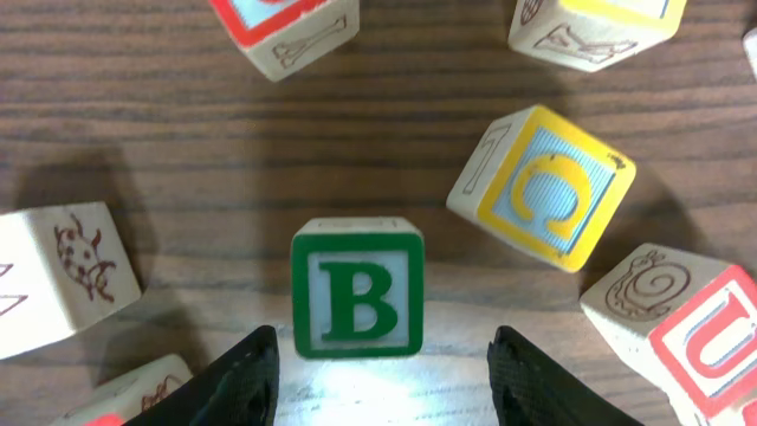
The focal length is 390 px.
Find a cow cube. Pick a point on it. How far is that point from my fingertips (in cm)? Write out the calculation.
Where the fingertips would meet: pixel (377, 349), depth ~ 9.5 cm
Cow cube: pixel (69, 284), depth ~ 8.8 cm
Forward = object depth - fingertip depth = 8.8 - 9.5 = -0.7 cm
Right of the fingertips ~ -7.1 cm
Down from the fingertips ~ -1.7 cm
Total distance = sqrt(forward**2 + right**2 + down**2) = sqrt((-0.7)**2 + (-7.1)**2 + (-1.7)**2) = 7.3 cm
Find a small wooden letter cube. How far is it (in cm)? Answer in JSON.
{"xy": [582, 34], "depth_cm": 9.5}
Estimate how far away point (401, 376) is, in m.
0.122
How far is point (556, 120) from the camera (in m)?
0.087
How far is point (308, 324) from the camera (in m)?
0.088
